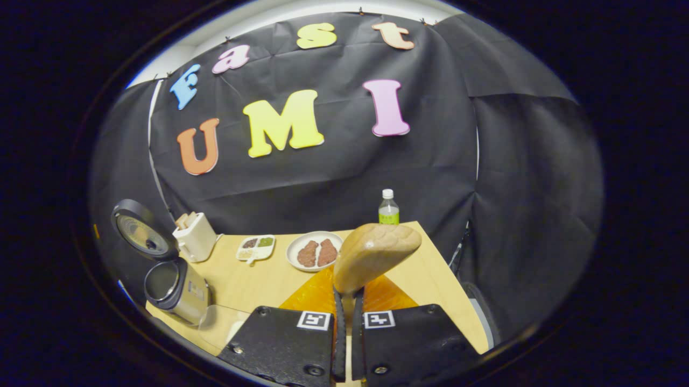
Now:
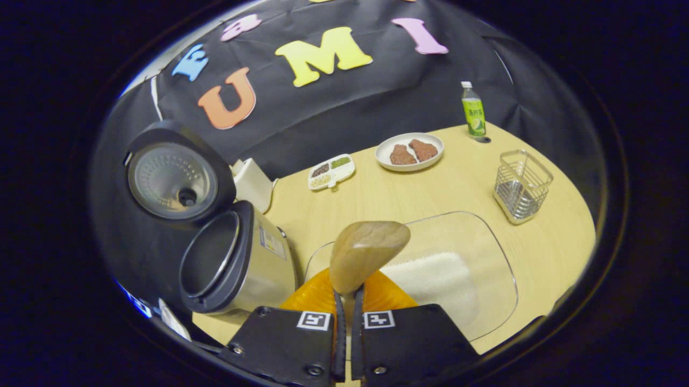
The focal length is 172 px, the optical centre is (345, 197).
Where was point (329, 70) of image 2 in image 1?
[281, 145]
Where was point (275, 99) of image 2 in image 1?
[232, 163]
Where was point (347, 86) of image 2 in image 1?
[293, 168]
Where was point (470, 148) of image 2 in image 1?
hidden
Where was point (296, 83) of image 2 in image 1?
[250, 152]
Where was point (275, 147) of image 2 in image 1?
[226, 206]
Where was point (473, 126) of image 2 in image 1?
hidden
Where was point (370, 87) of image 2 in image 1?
[312, 173]
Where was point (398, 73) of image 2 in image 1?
[343, 161]
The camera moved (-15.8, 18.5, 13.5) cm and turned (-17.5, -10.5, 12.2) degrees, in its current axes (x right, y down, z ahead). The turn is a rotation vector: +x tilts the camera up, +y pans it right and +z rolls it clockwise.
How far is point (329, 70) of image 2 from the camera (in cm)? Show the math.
Match in image 1: (281, 145)
Lens distortion: too large to triangulate
Depth by eye ≈ 50.8 cm
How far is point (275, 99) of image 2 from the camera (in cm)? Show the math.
Match in image 1: (232, 163)
Lens distortion: too large to triangulate
Depth by eye ≈ 56.8 cm
